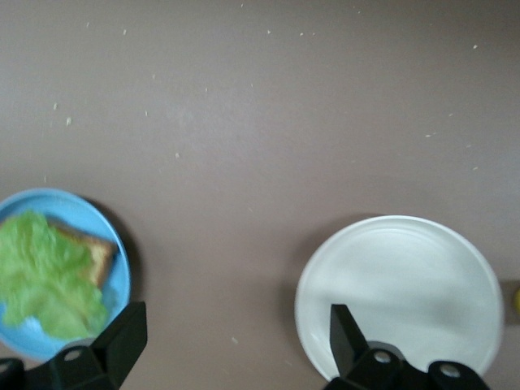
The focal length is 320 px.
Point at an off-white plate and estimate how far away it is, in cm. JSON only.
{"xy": [419, 290], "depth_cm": 32.4}
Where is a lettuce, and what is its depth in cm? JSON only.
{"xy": [44, 264], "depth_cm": 33.8}
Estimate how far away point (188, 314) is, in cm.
36.6
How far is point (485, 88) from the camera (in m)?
0.32
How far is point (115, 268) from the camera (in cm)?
36.6
